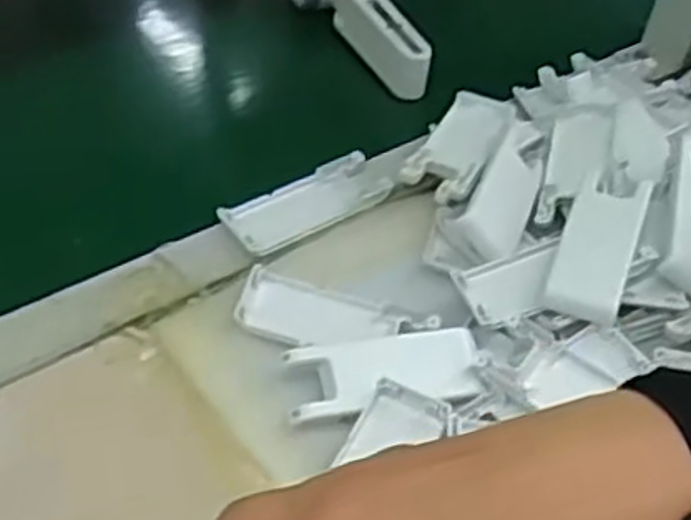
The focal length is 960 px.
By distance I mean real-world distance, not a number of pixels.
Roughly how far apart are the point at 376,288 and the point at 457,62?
4.115ft

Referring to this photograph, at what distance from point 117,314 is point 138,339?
0.023 m

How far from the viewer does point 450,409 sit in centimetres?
46.0

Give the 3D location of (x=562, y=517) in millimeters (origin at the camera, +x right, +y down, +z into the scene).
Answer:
(54, 64, 242)

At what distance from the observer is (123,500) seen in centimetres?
44.6

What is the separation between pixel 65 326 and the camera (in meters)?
0.509

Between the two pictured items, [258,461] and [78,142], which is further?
[78,142]

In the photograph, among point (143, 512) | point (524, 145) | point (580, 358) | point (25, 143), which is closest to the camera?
point (143, 512)

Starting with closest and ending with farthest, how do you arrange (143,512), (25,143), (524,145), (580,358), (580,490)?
1. (580,490)
2. (143,512)
3. (580,358)
4. (524,145)
5. (25,143)

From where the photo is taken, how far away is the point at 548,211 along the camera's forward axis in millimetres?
562

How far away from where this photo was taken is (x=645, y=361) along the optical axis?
1.610 ft

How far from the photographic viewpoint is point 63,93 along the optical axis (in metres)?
1.095

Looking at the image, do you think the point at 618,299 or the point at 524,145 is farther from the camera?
the point at 524,145

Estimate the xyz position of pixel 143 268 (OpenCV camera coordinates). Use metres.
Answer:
(-0.114, 0.005, 0.541)

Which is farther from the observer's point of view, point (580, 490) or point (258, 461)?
point (258, 461)

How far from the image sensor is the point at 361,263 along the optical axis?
1.785ft

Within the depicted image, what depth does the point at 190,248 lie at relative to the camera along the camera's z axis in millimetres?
554

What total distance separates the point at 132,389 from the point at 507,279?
0.205m

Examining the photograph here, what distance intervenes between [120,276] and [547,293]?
9.18 inches

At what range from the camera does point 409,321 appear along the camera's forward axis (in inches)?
20.35

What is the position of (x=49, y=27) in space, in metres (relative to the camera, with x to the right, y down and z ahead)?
(-0.330, -0.259, 1.055)

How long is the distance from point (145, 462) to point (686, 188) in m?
0.326

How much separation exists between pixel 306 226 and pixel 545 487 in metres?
0.338
